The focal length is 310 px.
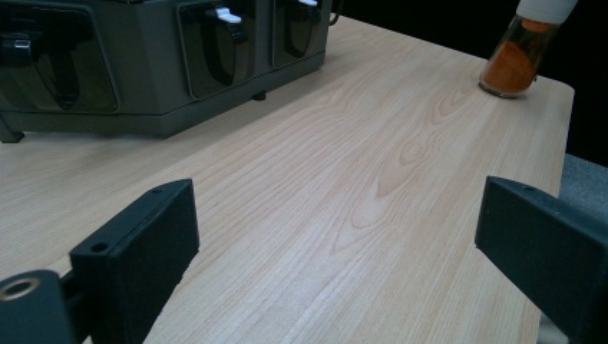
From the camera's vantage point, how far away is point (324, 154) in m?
0.311

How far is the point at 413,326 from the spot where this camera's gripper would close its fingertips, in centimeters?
12.3

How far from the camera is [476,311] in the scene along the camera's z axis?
196mm

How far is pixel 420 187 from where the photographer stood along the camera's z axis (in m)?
0.288

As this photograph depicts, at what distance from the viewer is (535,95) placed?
1.638 feet

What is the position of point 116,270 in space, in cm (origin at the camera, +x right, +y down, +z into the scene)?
(-3.7, 1.9, 6.1)

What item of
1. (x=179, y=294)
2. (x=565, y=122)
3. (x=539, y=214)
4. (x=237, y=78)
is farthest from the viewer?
(x=565, y=122)

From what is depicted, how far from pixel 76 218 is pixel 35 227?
0.077ft

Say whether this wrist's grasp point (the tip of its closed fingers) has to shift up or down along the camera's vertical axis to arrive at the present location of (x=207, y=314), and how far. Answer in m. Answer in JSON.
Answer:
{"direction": "down", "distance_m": 0.073}

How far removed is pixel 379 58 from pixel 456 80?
0.136 m

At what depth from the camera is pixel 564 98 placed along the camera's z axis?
506 millimetres

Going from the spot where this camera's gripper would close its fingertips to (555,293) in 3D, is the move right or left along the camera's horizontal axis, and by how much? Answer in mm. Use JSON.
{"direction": "right", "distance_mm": 50}

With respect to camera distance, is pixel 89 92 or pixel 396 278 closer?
pixel 396 278

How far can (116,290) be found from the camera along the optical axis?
6.2 centimetres

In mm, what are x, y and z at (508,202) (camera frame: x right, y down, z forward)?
(56, 8, 86)

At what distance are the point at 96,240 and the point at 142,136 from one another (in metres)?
0.264

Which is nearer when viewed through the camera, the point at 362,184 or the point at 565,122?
the point at 362,184

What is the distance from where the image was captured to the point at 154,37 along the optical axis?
0.244 meters

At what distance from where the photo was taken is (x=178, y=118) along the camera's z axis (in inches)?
11.74

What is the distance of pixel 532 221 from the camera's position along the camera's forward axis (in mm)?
78

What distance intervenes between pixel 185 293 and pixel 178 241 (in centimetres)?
11.8

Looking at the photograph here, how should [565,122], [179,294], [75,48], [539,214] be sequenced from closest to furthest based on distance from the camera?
[539,214] < [179,294] < [75,48] < [565,122]

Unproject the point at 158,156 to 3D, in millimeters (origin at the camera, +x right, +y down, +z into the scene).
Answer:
(-131, -14, 279)

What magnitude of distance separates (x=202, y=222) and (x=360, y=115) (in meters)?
0.236

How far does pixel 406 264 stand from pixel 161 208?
0.185 m

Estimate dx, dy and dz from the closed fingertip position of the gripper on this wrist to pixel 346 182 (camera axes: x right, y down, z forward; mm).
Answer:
(28, 1, 167)

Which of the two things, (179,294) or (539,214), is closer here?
(539,214)
